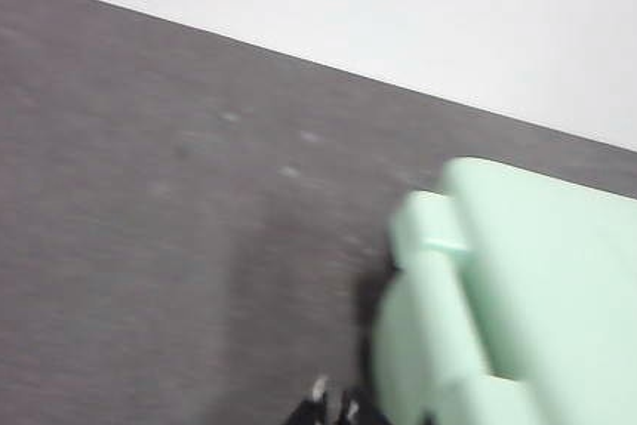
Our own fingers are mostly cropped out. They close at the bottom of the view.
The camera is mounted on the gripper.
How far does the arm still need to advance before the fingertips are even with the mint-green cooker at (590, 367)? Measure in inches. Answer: 3.5 in
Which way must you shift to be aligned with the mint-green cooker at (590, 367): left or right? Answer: Right
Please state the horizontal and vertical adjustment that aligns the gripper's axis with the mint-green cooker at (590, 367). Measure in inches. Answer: Right 3.2 in, then down 1.7 in
